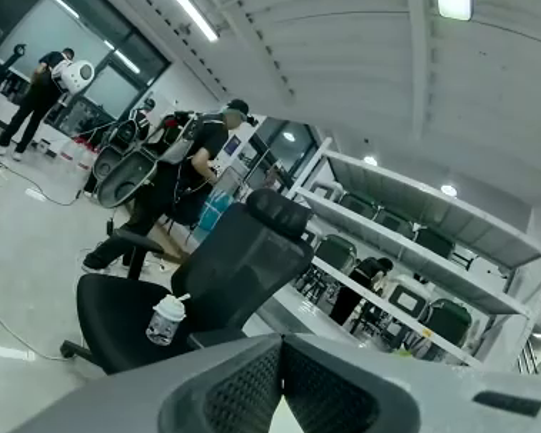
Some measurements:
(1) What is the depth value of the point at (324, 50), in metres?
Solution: Approx. 1.940 m
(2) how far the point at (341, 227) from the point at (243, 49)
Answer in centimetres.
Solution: Approx. 272.5 cm
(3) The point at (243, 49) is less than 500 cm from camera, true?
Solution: Yes
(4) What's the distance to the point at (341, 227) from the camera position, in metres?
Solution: Approx. 1.956 m
